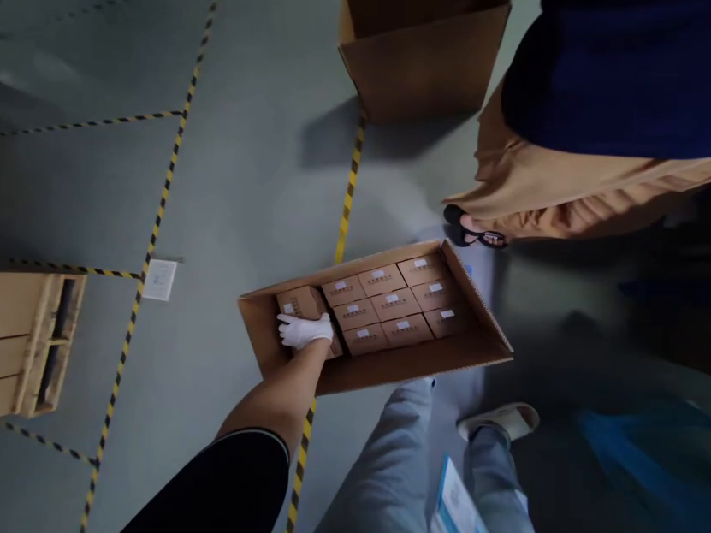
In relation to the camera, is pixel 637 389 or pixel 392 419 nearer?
pixel 392 419

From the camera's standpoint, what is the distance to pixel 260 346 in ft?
2.05

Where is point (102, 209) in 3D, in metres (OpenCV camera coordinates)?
(-1.743, -0.523, 1.823)

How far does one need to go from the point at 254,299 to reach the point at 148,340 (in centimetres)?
142.9

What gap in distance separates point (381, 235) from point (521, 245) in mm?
572

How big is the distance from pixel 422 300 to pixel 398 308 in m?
0.07

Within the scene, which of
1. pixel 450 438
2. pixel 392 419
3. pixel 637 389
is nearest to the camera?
pixel 392 419

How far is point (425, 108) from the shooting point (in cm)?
103.5

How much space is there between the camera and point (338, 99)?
4.071 feet

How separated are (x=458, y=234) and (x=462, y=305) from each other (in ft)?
1.41

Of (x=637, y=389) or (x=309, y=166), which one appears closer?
(x=637, y=389)

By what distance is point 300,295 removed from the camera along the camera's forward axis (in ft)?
2.38

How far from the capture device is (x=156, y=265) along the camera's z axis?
5.239 ft

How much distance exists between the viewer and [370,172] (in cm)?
121.8

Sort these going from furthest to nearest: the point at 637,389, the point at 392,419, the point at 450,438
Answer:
the point at 450,438 → the point at 637,389 → the point at 392,419

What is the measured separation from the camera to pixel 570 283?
3.405 feet

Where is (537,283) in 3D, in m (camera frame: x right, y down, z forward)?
(0.716, 0.088, 1.065)

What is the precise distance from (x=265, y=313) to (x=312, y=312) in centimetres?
11.5

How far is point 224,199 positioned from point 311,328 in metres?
1.21

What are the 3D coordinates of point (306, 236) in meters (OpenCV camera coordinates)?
(-0.231, -0.192, 1.270)

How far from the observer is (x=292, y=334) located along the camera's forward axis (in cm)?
64.8

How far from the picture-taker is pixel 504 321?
1081 millimetres
